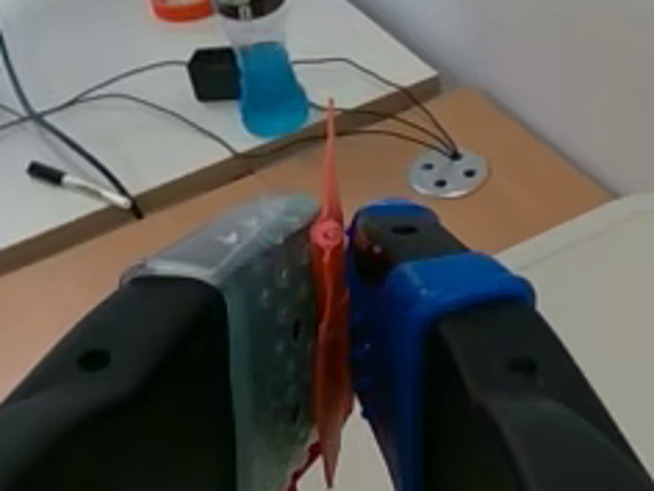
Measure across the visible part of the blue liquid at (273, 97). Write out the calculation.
Real span ≈ 9.5 cm
Edges: (271, 42), (275, 136)
Apparent span = sqrt((275 - 271)^2 + (136 - 42)^2) = 94 px
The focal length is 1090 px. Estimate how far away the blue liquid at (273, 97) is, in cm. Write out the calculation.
Depth = focal length * real span / apparent span = 1090 * 9.5 / 94 = 110.2 cm
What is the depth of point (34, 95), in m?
1.188
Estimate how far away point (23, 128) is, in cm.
113.8
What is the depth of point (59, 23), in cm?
131.3
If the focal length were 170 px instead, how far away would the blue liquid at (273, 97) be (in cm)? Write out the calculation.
Depth = focal length * real span / apparent span = 170 * 9.5 / 94 = 17.2 cm
